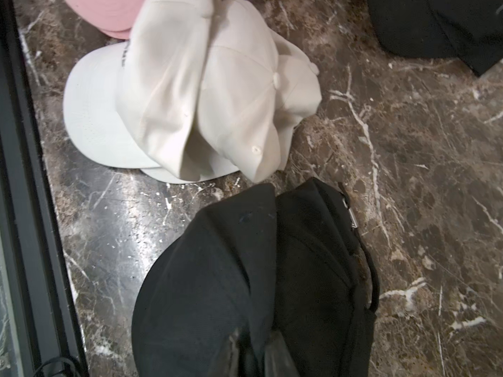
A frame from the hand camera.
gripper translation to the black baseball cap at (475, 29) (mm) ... right: 272, up: 142, forward: 291
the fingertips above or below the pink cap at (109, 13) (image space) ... below
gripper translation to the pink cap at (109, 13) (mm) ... left: 179, up: 159, forward: 300
